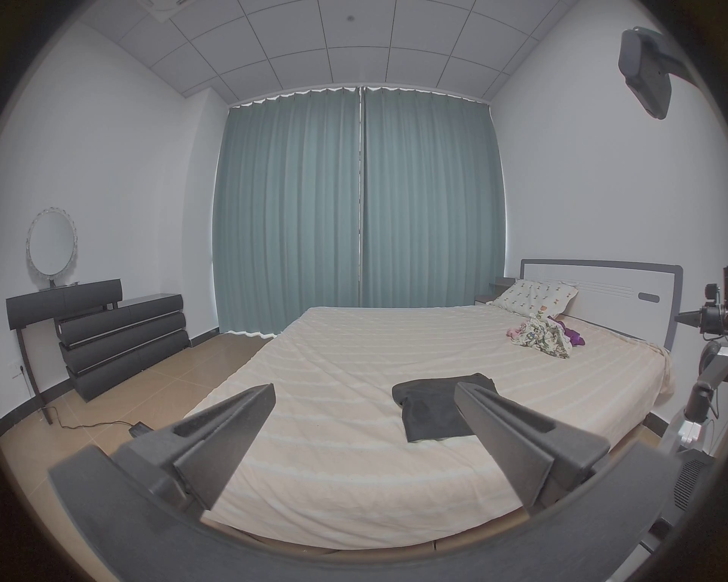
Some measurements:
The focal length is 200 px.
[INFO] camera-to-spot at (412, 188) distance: 6 ft.
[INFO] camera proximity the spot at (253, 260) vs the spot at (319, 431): The spot at (319, 431).
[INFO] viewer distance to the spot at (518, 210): 5 ft.
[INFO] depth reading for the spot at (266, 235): 6 ft.
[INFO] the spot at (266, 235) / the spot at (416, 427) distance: 7 ft.
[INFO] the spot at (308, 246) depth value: 6 ft.
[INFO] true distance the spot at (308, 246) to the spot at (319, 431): 6 ft.
